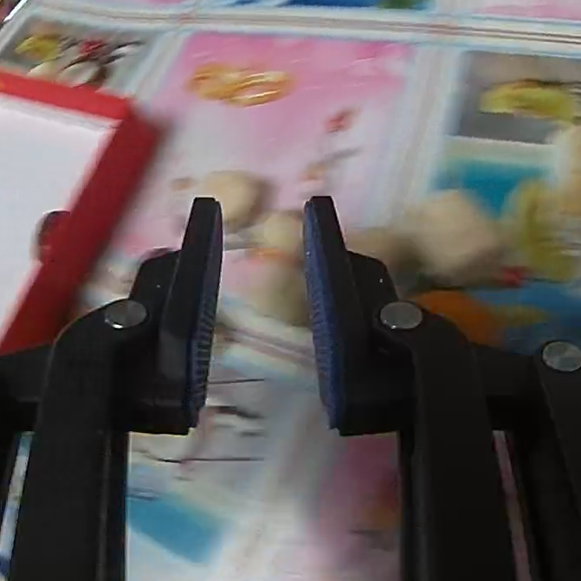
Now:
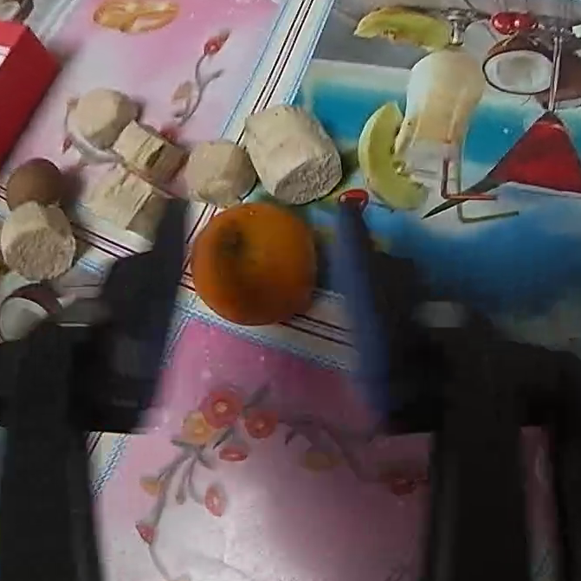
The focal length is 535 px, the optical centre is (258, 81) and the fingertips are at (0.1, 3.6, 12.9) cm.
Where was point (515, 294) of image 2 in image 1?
out of view
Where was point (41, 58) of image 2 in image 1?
[138, 131]
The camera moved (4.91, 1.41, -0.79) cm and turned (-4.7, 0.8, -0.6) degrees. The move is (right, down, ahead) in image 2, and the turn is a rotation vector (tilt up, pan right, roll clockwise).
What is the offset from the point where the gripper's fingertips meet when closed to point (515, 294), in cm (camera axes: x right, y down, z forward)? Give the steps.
In image 1: out of view, so can't triangulate
Depth ≈ 12.8 cm
Right of the camera ≈ 7.2 cm
Down from the camera ≈ 5.9 cm
Offset = (right, down, depth) - fingertips = (7.2, 5.9, 12.8) - (0.1, 3.6, 12.9) = (7.1, 2.3, -0.1) cm
If I closed now, would that point be between the fingertips? no
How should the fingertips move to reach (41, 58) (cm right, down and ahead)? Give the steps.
In image 1: (138, 131)
Lens distortion: too large to triangulate
Depth ≈ 24.0 cm
Right of the camera ≈ -10.3 cm
Down from the camera ≈ -1.1 cm
Offset = (right, down, depth) - fingertips = (-10.3, -1.1, 24.0) - (0.1, 3.6, 12.9) = (-10.4, -4.7, 11.1) cm
If I closed now, would that point be between the fingertips? no
